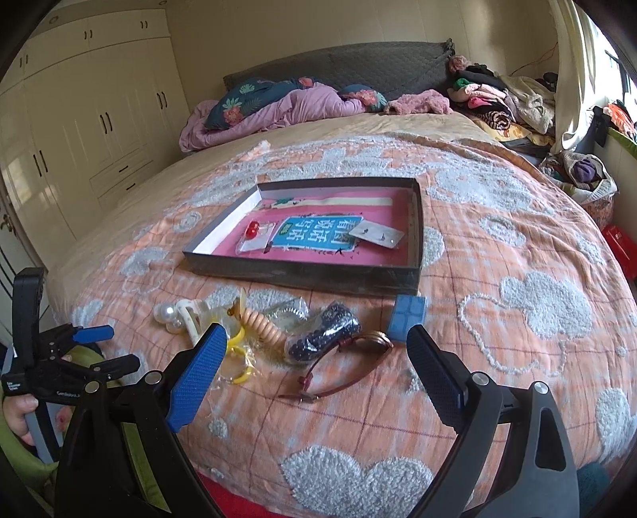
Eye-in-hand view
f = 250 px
I'd like the distance from the camera to the point at column 327, row 321. Use cm.
21.3
Which of the small white earring card at pixel column 376, row 234 and the red bead at pixel column 253, row 230 is at the greater distance from the camera?
red bead
Determine whether the blue printed card at pixel column 315, row 234 or the shallow rectangular cardboard tray at pixel column 307, row 274 is closer to the camera.
shallow rectangular cardboard tray
Camera distance of the point at column 432, row 148, in cm?
61.2
How far off is the thin brown leather-look watch strap at pixel column 339, row 373 from whoever took this picture, in cm?
19.3
how far away is the small blue square block at pixel column 410, row 317 from the camera in this shot
Use cm.
19.8
Is the camera more than 100 centimeters away from the point at column 285, row 127?
yes
In this picture, how far from the camera is the point at column 194, row 245, in cm?
32.4
